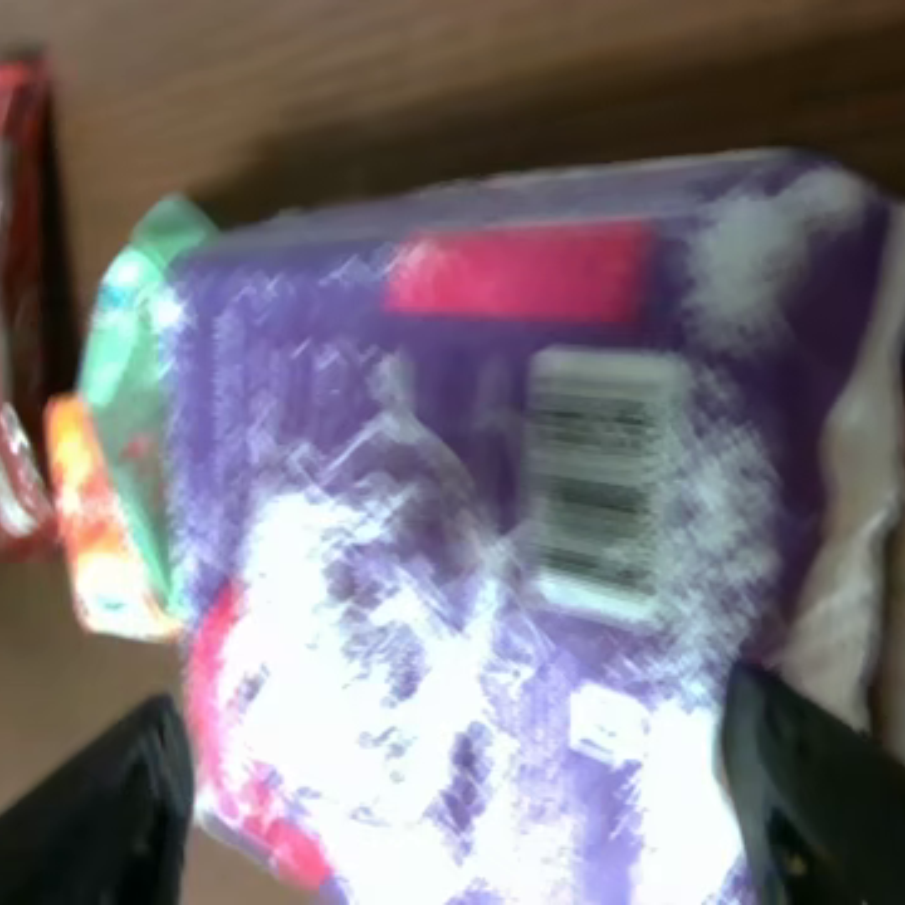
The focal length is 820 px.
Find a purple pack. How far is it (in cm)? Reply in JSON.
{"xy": [536, 438], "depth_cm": 10.4}
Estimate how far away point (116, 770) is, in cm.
7.9
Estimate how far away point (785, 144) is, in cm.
12.7
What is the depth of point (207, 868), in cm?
27.9
